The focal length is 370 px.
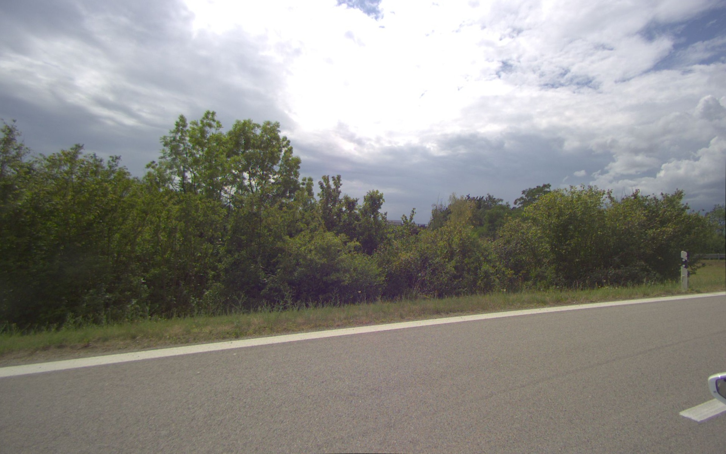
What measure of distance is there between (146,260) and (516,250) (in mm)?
16034

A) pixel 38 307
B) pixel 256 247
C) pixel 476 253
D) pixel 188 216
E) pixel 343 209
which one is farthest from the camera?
pixel 343 209

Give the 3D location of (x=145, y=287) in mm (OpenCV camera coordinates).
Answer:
(-5878, 1485, 9938)

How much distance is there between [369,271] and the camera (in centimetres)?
1216

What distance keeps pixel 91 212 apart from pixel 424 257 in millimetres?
10883

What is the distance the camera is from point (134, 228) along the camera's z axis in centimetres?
918

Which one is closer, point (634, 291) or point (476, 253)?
point (634, 291)

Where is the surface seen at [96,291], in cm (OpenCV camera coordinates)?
(-657, 144, 907)

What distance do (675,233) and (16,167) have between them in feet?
84.5

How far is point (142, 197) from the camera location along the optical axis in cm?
922

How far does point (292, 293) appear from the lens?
457 inches

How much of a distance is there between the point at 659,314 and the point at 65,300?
12.8 metres

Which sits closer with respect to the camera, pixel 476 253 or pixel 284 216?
pixel 284 216

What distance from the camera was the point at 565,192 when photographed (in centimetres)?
1941

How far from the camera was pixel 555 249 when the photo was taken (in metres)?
17.5

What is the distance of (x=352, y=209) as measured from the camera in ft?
56.6

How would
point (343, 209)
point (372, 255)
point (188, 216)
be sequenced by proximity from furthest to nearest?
point (343, 209), point (372, 255), point (188, 216)

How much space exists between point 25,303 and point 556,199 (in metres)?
19.3

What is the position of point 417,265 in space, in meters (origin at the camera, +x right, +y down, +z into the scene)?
(2.01, 1.35, 14.52)

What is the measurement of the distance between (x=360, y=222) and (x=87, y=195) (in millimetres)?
9435

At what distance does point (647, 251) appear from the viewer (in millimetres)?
17992

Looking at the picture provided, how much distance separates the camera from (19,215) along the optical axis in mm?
7843

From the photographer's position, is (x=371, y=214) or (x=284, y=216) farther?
(x=371, y=214)
